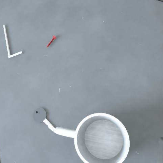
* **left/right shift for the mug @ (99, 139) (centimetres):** right 5.1
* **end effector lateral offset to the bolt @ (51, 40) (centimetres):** left 3.0
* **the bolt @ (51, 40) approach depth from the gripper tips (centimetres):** 27.1
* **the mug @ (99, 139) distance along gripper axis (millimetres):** 165
